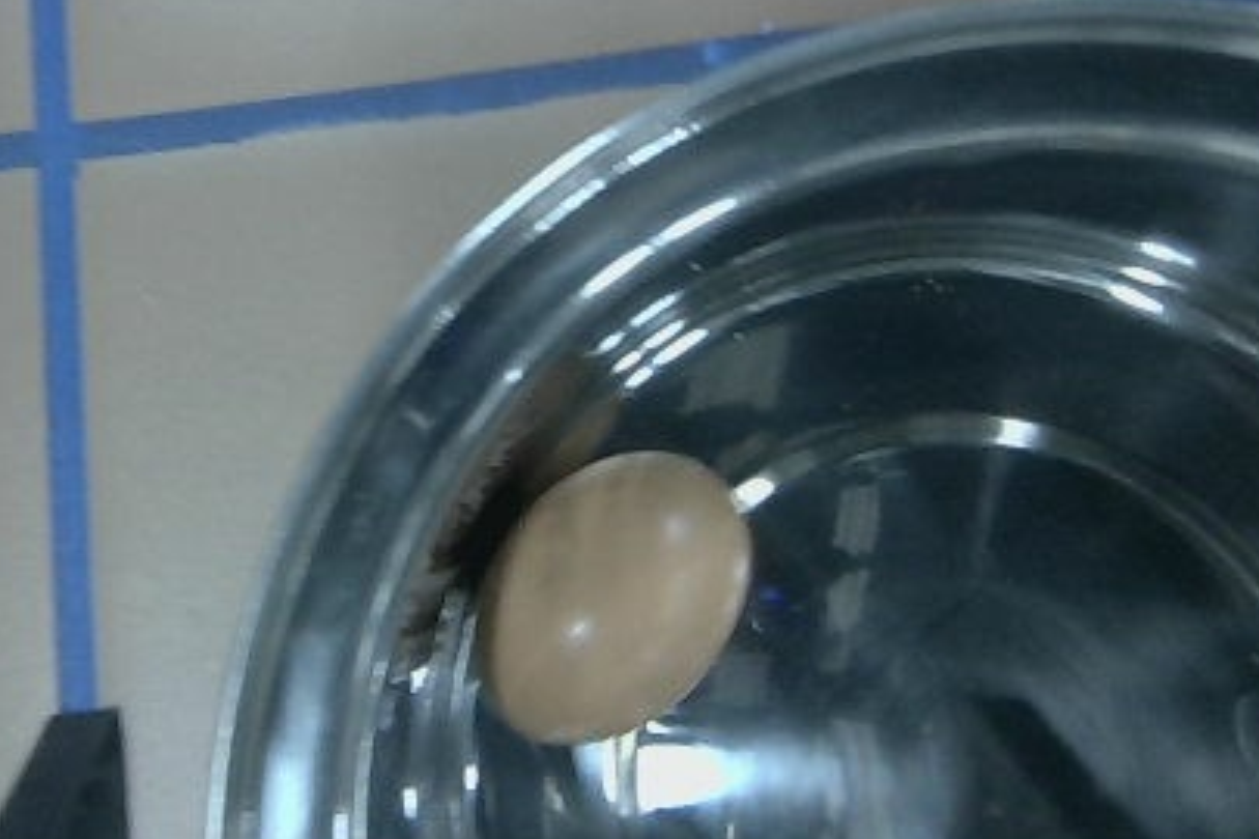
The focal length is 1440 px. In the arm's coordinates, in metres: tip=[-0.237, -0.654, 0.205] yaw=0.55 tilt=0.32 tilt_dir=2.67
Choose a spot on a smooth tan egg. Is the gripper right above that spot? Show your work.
Smooth tan egg: at (613, 595)
Going straight down, the gripper lands at: (589, 642)
Offset right in the image ≈ 0.005 m
Offset up in the image ≈ 0.009 m
Image right, in the arm's axes = (cos(yaw), sin(yaw)) = (cos(0.55), sin(0.55)) = (0.853, 0.523)
Image up, in the arm's axes = (-sin(yaw), cos(yaw)) = (-0.523, 0.853)
Move = offset right · image right + offset up · image up = 0.005 · (0.853, 0.523) + 0.009 · (-0.523, 0.853) = (0.000, 0.010) m
New position = tip + move = (-0.237, -0.654) + (0.000, 0.010) = (-0.237, -0.644) m
Length of the move = √(0.000² + 0.010²) = 0.010 m
Lined up (within 0.02 m)? 0.010 < 0.02, so yes
